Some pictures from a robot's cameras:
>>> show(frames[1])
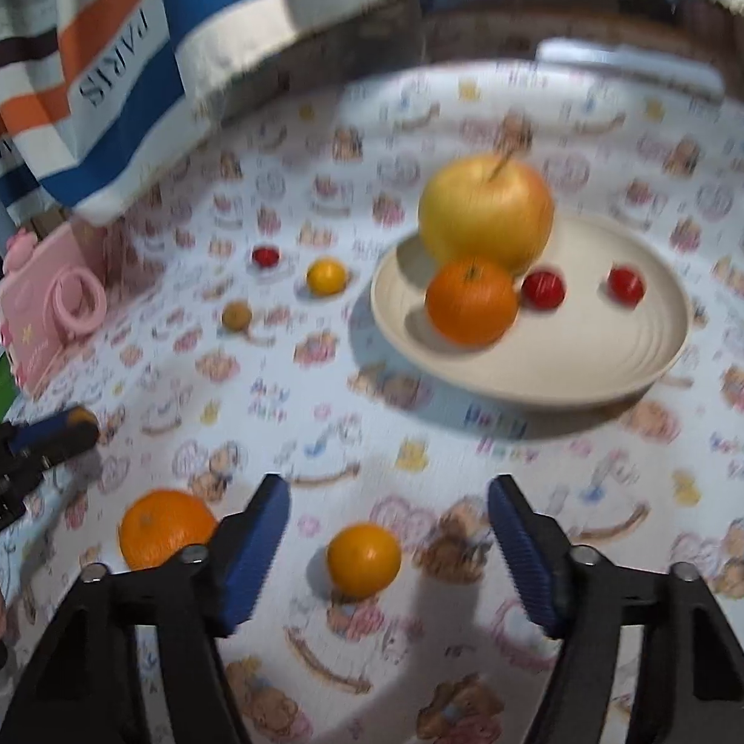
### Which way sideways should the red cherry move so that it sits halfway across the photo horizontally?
Left.

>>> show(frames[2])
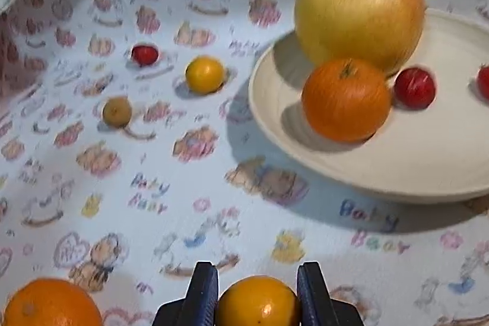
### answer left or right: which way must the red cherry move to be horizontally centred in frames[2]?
Right.

